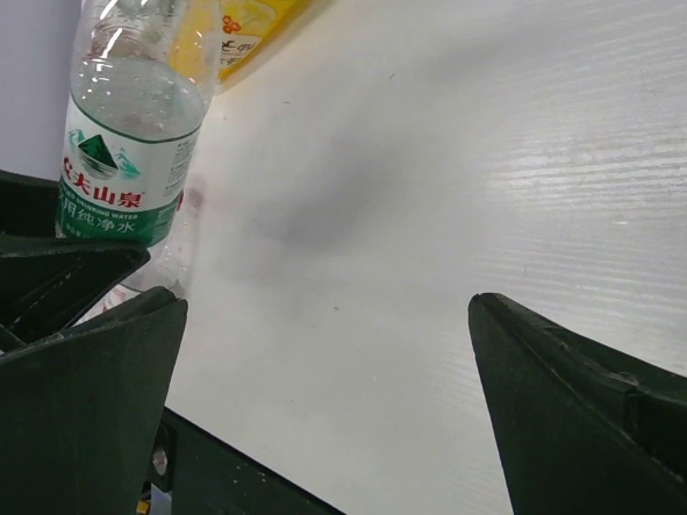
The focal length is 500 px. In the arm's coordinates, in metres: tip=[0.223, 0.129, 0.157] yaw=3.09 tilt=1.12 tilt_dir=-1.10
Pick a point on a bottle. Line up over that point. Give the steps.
Bottle: pixel (147, 41)
Where the gripper would land: (542, 274)
Offset right in the image ~ -0.111 m
Offset up in the image ~ 0.106 m
Image right, in the arm's axes = (cos(yaw), sin(yaw)) = (cos(3.09), sin(3.09)) = (-0.999, 0.052)
Image up, in the arm's axes = (-sin(yaw), cos(yaw)) = (-0.052, -0.999)
Move = offset right * image right + offset up * image up = -0.111 * (-0.999, 0.052) + 0.106 * (-0.052, -0.999) = (0.105, -0.112) m
Target = tip + move = (0.223, 0.129) + (0.105, -0.112) = (0.328, 0.017) m
Distance to move = sqrt(0.105**2 + (-0.112)**2) = 0.154 m
Lined up before the move (within 0.02 m)? 0.154 >= 0.02, so no
